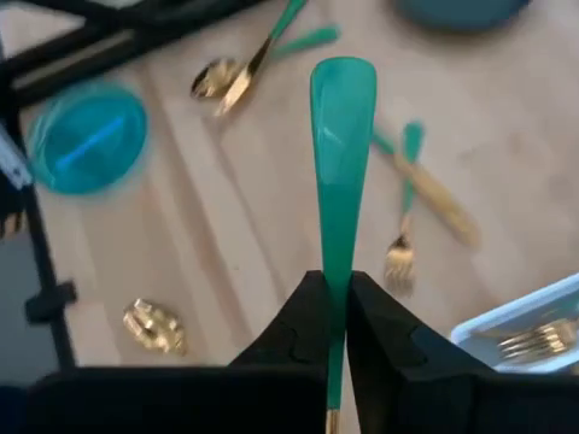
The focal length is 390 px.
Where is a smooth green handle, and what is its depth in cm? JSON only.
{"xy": [325, 35], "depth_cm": 49.1}
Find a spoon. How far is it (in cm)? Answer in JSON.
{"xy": [343, 78], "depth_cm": 10.3}
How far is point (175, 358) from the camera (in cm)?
39.7
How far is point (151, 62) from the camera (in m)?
0.51
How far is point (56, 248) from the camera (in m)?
0.45
